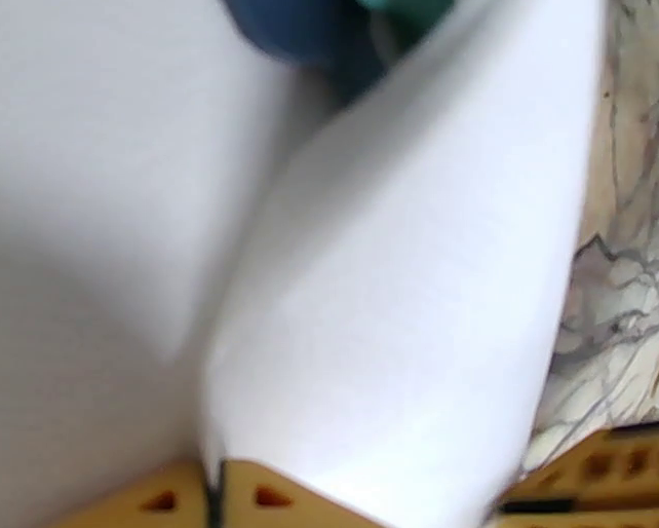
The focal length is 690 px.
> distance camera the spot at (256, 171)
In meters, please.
0.082 m.
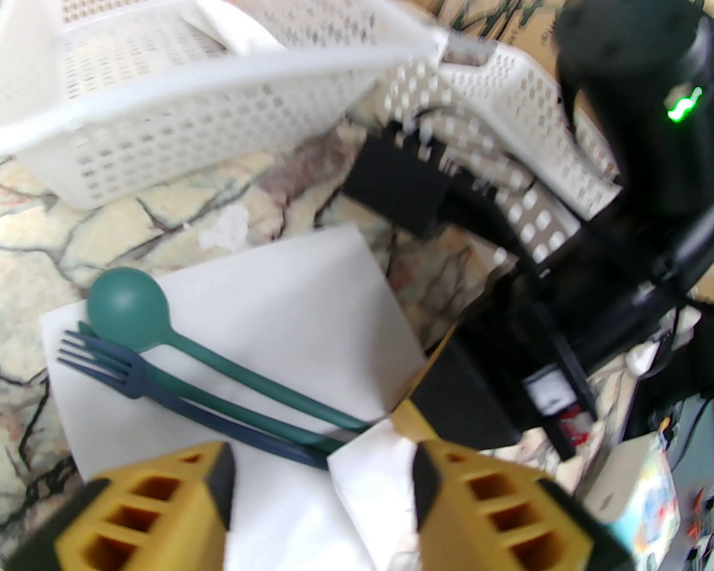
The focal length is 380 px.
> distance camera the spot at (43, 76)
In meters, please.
0.195 m.
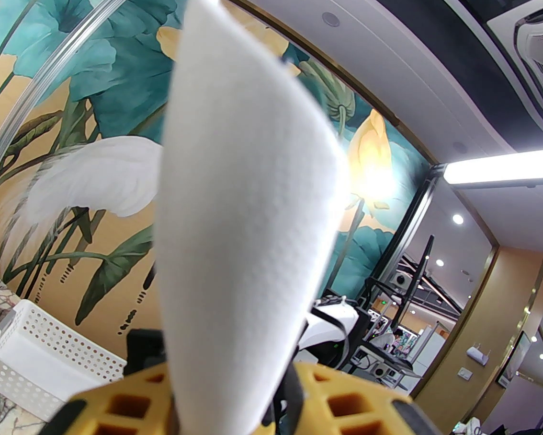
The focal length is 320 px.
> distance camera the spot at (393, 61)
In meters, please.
1.955 m.
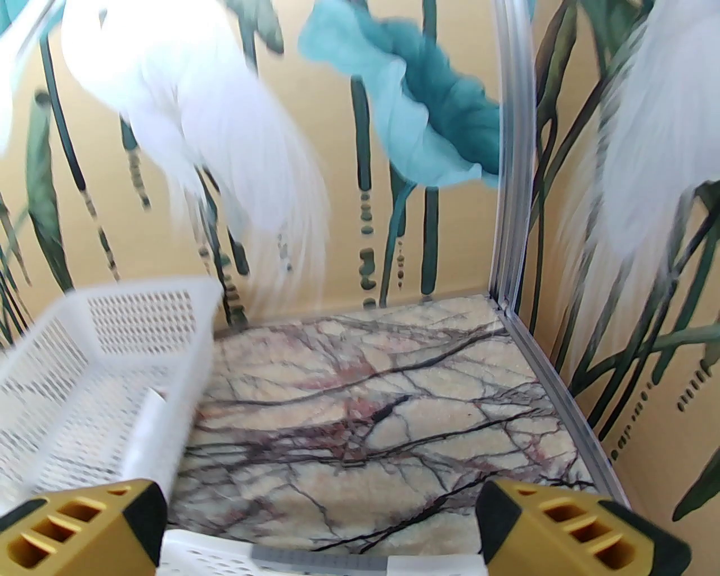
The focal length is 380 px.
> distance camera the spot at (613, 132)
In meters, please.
0.250 m.
